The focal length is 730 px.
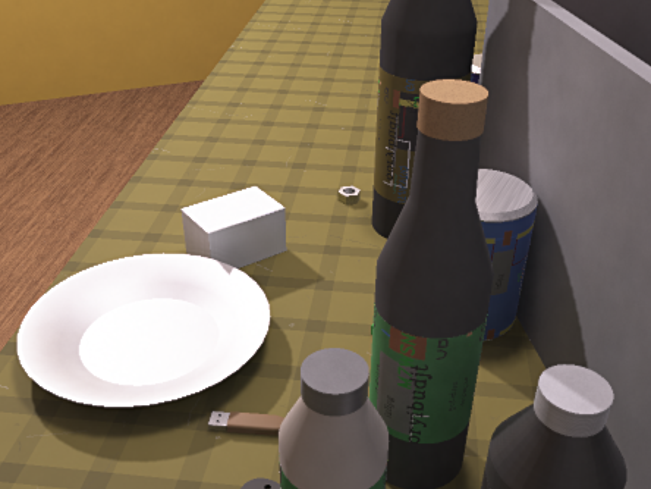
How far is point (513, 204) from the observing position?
1.610ft

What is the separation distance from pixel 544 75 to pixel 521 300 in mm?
167

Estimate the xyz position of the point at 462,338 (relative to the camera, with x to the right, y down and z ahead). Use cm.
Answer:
(6.9, 4.7, 36.5)

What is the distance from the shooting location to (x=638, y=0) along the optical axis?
1.956 feet

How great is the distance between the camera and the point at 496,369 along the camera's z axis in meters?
0.514

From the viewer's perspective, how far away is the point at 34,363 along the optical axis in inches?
19.20

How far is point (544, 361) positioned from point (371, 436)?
238 millimetres

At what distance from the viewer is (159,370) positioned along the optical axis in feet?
1.656

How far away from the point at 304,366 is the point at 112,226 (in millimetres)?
413

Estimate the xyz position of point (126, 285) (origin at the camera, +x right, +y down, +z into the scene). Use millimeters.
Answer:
(-158, 33, 580)

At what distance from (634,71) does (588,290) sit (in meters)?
0.132

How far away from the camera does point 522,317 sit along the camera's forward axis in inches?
21.83

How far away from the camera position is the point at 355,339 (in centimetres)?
54.1

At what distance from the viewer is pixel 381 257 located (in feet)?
1.216

